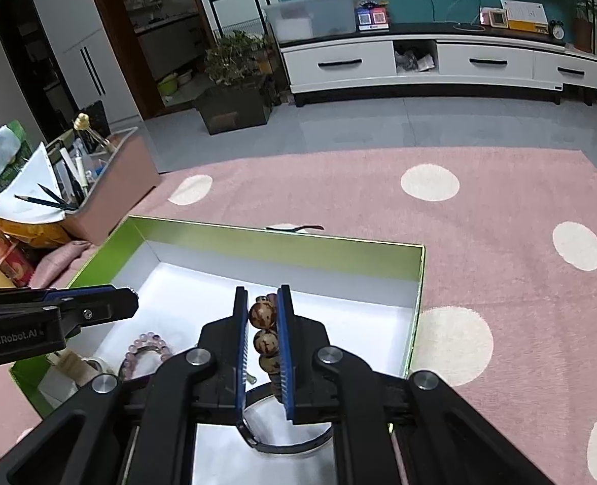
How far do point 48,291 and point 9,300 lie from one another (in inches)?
1.15

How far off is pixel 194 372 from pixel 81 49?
3.040 metres

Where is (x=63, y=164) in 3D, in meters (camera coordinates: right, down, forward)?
(-0.352, -0.112, 0.362)

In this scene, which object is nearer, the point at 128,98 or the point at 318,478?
the point at 318,478

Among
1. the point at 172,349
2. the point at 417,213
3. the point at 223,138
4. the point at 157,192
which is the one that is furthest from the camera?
the point at 223,138

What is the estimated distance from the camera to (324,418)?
0.067 meters

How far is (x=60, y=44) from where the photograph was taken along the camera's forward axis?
1779mm

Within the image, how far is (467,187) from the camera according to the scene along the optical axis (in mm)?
322

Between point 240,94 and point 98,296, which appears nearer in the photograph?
point 98,296

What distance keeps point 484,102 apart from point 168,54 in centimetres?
296.2

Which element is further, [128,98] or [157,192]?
[128,98]

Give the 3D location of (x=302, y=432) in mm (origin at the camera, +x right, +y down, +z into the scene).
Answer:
(6, 130, 185)

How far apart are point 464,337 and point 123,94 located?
285.1 centimetres

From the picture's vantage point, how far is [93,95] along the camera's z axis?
2179mm

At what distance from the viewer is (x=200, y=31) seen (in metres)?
3.023

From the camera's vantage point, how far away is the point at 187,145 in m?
1.705

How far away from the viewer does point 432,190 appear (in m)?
0.332

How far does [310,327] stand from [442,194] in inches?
11.37

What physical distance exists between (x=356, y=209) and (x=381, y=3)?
5.394 ft

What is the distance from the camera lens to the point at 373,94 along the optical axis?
1.578 meters

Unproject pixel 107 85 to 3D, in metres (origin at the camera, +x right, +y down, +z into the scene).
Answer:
(-1.641, -1.352, 2.086)

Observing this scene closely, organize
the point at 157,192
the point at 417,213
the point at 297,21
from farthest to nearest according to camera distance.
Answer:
the point at 297,21
the point at 157,192
the point at 417,213

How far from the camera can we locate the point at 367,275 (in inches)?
8.78
